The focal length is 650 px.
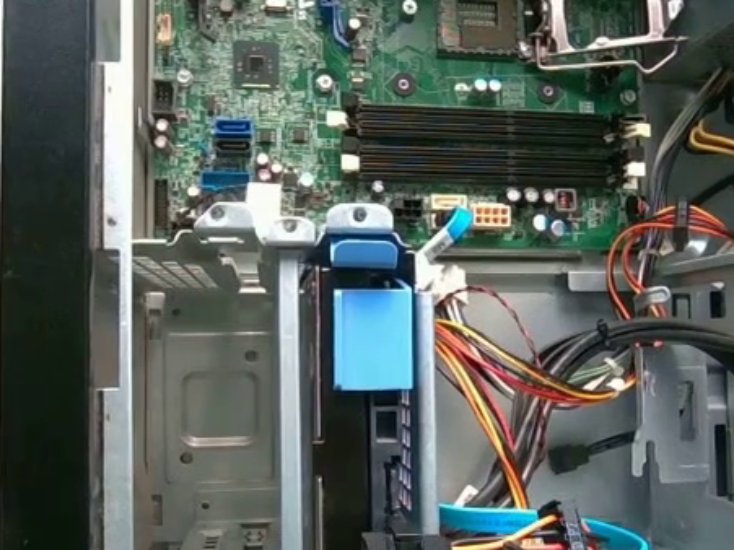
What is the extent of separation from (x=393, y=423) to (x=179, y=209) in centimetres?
17.6

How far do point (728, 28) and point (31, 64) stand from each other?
0.290 meters

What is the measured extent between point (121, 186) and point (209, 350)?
169 mm

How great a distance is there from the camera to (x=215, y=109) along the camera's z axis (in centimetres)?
30.6

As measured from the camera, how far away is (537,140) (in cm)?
32.4

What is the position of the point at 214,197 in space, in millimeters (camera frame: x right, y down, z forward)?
(-71, -36, 300)

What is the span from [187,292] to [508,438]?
0.528 feet

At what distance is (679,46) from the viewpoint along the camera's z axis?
1.059ft

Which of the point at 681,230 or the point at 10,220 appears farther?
the point at 681,230

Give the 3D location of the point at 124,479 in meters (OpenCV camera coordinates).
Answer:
(-0.056, 0.047, 0.144)

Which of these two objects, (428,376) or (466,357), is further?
(466,357)

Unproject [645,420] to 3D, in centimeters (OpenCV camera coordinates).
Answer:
(12.2, 6.4, 27.8)

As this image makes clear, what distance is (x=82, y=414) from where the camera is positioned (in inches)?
5.43

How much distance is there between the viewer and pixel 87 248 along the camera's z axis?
0.466 ft

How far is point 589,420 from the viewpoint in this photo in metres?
0.331

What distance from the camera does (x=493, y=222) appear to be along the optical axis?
31.5 centimetres

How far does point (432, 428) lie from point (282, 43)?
0.218m

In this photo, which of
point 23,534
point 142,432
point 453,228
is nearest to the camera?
point 23,534

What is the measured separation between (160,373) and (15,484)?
17.3 cm

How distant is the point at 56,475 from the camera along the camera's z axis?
13.5 centimetres

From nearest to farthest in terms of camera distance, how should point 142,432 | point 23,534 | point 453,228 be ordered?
point 23,534
point 453,228
point 142,432

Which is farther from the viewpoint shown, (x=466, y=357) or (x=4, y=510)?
(x=466, y=357)

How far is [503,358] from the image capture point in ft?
0.847
